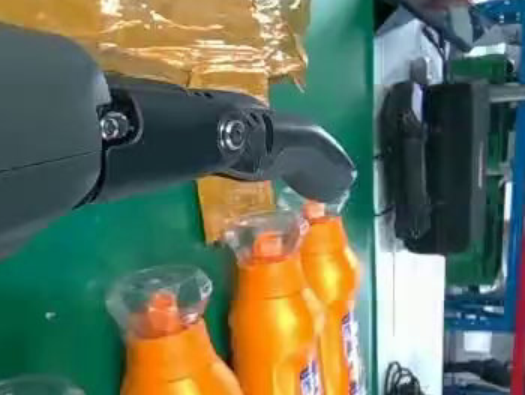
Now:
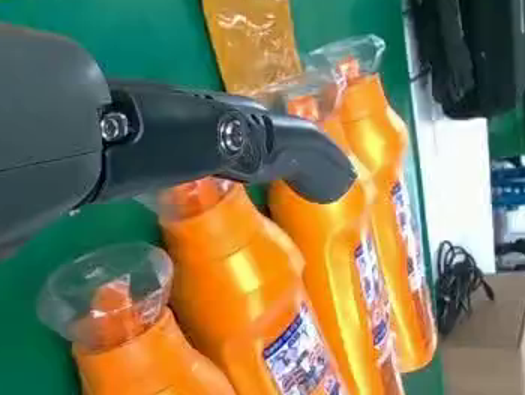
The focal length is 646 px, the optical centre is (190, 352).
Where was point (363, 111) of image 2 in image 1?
[323, 248]
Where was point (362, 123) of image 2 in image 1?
[321, 258]
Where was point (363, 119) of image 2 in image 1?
[323, 254]
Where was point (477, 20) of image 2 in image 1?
[440, 171]
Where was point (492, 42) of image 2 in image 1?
[451, 192]
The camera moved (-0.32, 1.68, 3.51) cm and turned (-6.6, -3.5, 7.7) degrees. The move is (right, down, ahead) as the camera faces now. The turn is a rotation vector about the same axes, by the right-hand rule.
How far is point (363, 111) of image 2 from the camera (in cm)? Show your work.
In image 1: (323, 248)
Lens distortion: small
Without the rotation = (323, 248) rotated by (6.6, 3.5, -7.7) degrees = (348, 147)
Parallax in y = 147 - 111 = 36 px
Pixels from centre = 147 - 352 = -205 px
Depth = (focal length × move down - pixels from centre × move ahead) / parallax = (646 × 1.68 - (-205) × 3.51) / 36 = (1085.28 - (-719.55)) / 36 = 1804.83 / 36 = 50.1 cm
